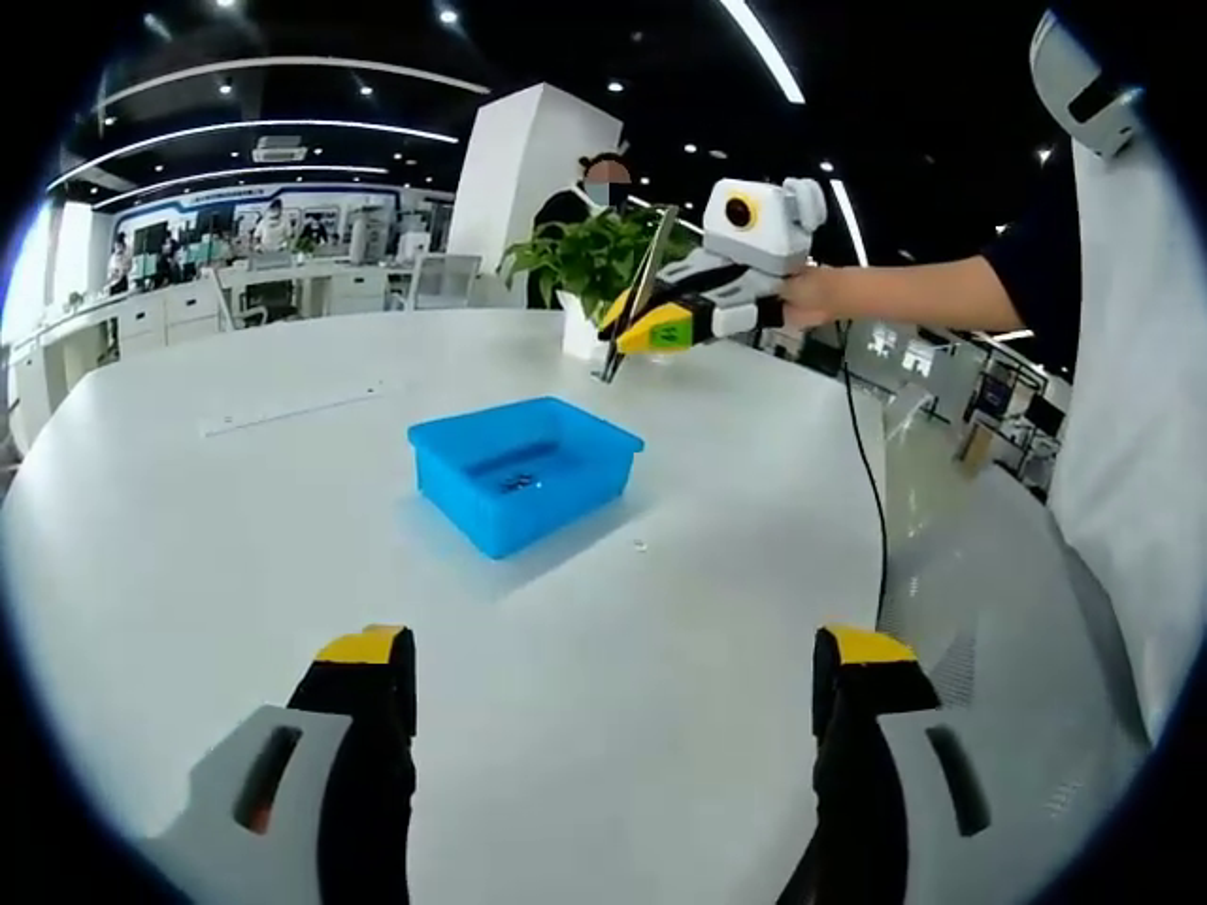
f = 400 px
[request] A robot must reject the incorrect claim about distance to the camera. Which does it reject: the potted plant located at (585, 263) is nearer or the white column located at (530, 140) is nearer?
[reply] the white column is nearer
[request] If a sensor reports each object's distance from the lens in meters, which reading would be lower, the potted plant or the white column?
[reply] the potted plant
